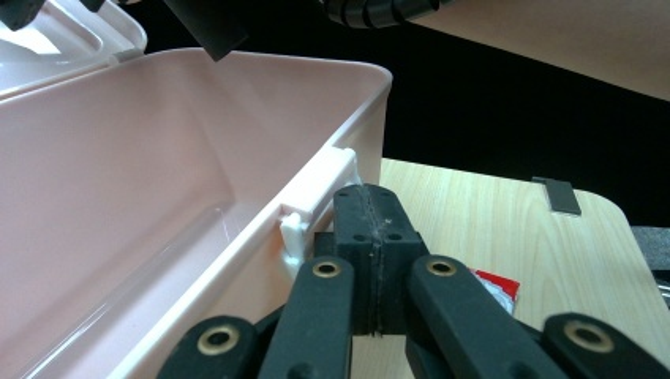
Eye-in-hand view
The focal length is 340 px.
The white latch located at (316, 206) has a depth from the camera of 0.079 m.
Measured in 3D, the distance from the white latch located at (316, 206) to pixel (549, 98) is 0.693 m.
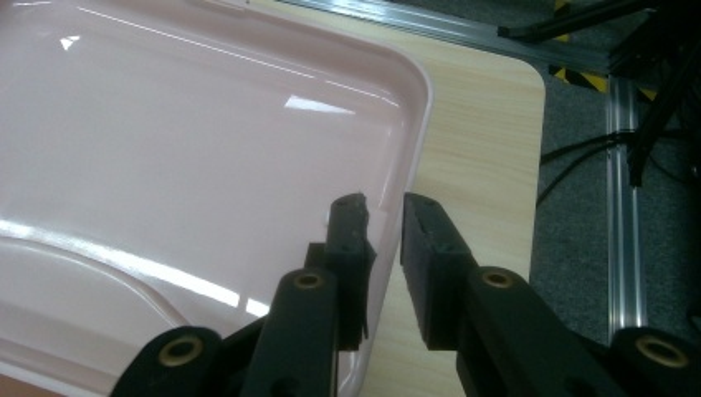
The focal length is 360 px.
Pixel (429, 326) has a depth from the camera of 0.078 m.
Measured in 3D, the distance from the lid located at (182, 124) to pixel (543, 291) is 0.885 m.
